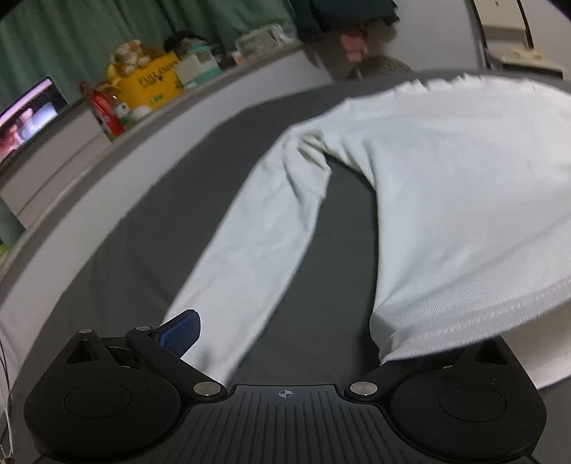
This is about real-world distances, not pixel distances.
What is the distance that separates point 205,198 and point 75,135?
1.455 ft

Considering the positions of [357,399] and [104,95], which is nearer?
[357,399]

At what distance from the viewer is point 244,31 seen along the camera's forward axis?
109.2 cm

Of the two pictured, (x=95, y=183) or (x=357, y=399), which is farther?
(x=95, y=183)

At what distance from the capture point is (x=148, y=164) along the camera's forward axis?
70.2 centimetres

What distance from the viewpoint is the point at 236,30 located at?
3.586 ft

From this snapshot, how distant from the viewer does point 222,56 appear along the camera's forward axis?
114.5cm

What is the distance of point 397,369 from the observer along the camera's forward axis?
0.227 ft

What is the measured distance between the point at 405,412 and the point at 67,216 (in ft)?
2.526

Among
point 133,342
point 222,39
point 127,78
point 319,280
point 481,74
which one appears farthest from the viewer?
point 222,39

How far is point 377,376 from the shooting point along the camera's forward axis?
0.068 m

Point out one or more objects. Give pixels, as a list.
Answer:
- shirt (446, 200)
- lit screen (29, 118)

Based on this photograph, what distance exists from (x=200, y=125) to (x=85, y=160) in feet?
1.388

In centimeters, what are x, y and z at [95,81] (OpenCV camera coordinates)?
(-91.4, -82.7, 86.6)

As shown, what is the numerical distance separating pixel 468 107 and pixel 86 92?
1.407 metres

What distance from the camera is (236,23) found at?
106.0 cm

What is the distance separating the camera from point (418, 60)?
4.022ft

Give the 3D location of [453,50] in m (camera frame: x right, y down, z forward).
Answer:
(1.031, -1.231, 1.051)
